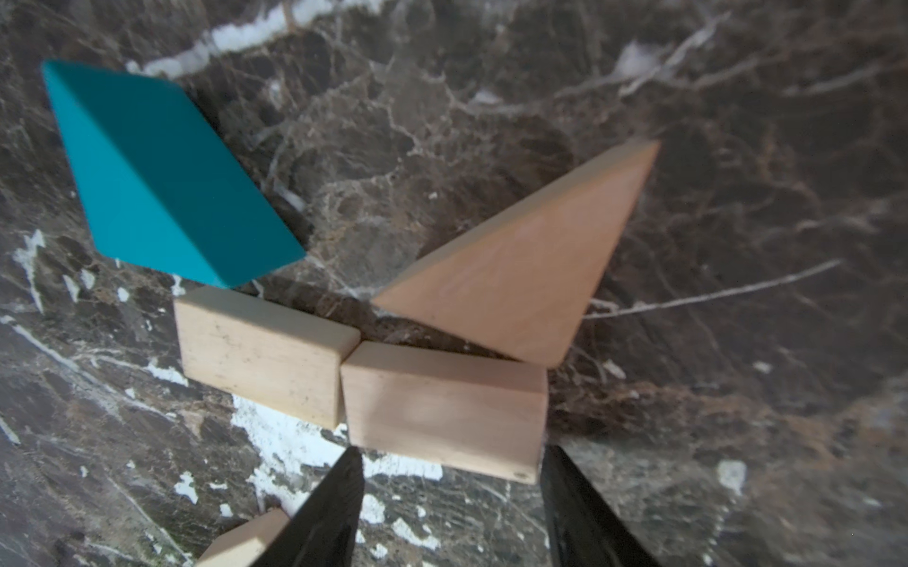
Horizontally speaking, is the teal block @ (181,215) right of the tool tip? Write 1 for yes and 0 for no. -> 0
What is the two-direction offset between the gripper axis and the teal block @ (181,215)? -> 2.5 in to the left; 2.7 in up
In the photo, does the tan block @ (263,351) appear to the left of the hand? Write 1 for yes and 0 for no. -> 1
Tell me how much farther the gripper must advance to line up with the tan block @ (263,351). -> about 0.7 in
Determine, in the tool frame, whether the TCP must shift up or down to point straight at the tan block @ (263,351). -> up
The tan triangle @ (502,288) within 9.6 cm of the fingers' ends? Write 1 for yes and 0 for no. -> 1
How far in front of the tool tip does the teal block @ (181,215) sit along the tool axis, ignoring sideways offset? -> about 0.4 in
